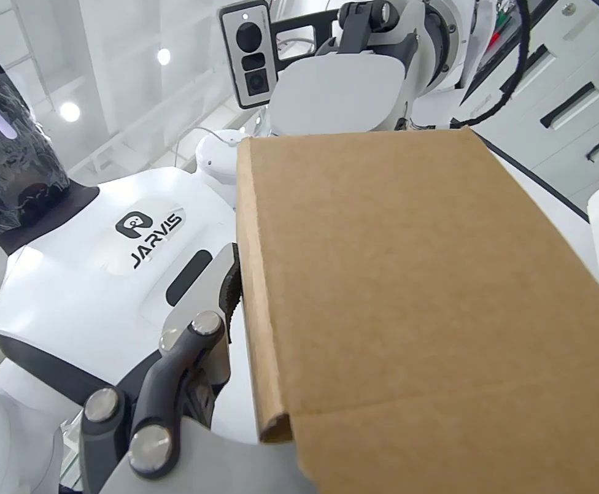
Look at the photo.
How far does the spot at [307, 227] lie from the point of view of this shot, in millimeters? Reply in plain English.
The spot at [307, 227] has a depth from the camera of 78 millimeters.
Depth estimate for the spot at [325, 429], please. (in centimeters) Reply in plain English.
The spot at [325, 429] has a depth from the camera of 5.3 centimeters.
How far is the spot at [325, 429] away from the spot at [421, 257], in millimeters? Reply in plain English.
The direct distance between the spot at [325, 429] and the spot at [421, 257] works out to 46 millimeters.
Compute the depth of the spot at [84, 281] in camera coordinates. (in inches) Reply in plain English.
Looking through the camera, the spot at [84, 281] is about 9.9 inches away.
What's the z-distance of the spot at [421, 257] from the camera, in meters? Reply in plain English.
The spot at [421, 257] appears at a camera distance of 0.077 meters.
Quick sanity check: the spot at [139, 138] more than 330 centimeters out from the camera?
yes
